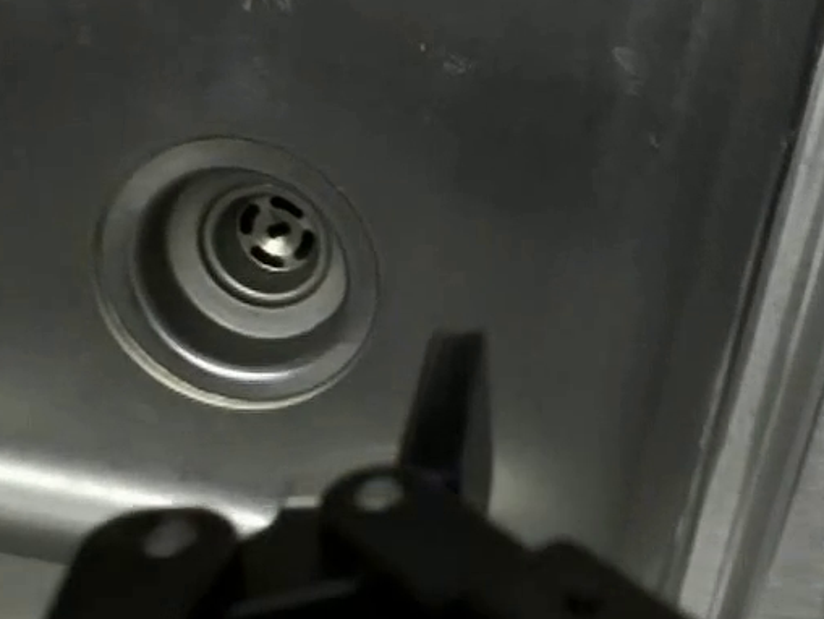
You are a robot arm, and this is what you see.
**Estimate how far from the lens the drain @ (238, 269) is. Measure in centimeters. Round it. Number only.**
51

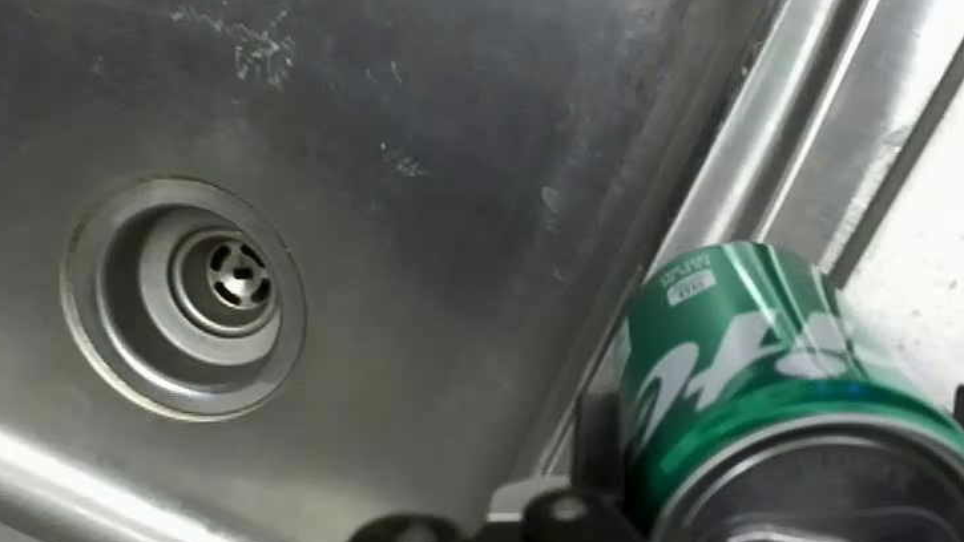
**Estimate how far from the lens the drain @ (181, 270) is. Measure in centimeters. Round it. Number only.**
48

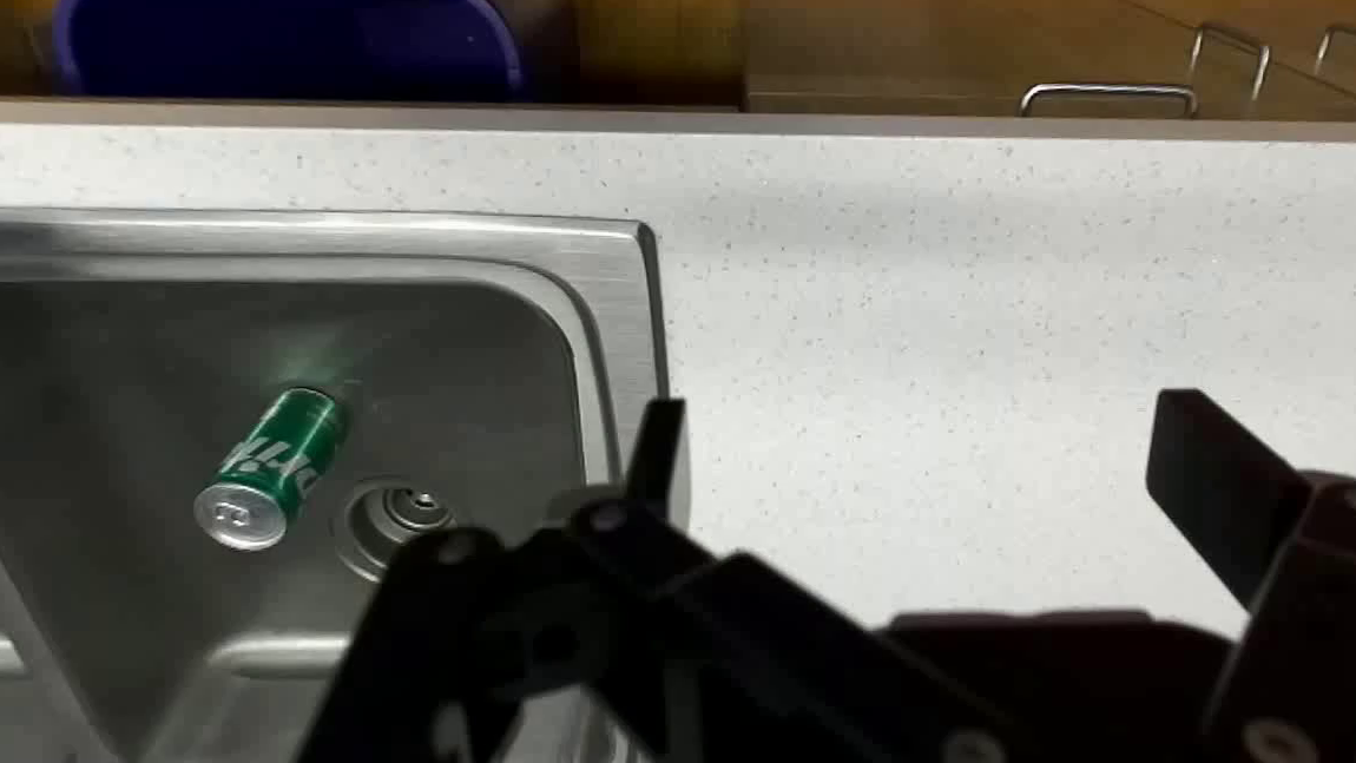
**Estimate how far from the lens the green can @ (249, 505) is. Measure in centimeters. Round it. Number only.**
53

